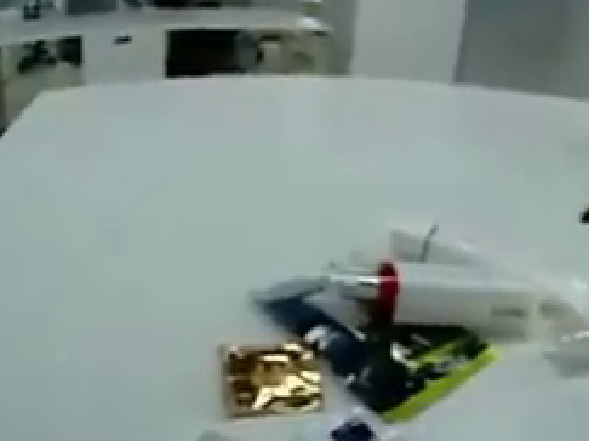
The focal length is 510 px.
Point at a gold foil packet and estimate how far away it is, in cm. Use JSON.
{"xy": [270, 379], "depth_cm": 32.2}
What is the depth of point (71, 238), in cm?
44.4
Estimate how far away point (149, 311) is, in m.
0.370
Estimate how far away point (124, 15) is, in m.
2.552
